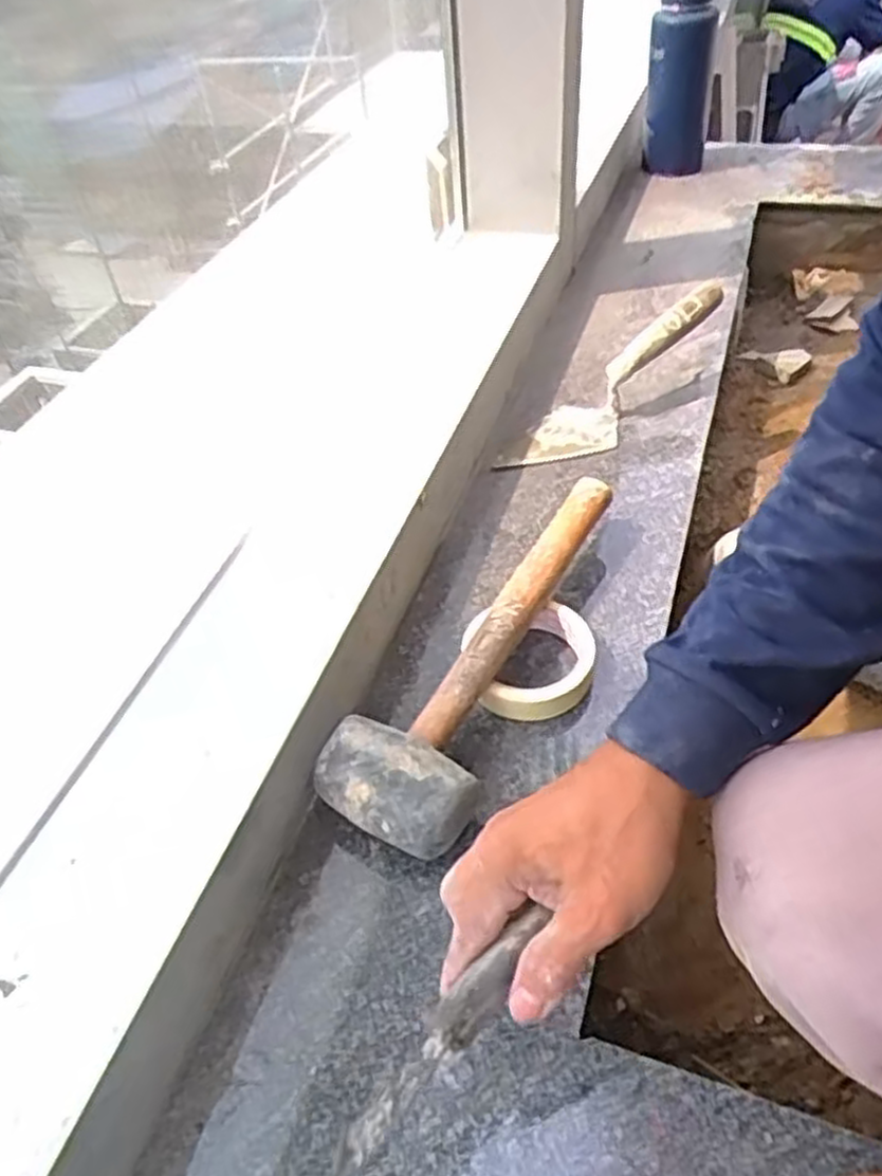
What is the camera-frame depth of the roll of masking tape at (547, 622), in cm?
59.5
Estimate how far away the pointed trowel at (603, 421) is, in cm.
78.5
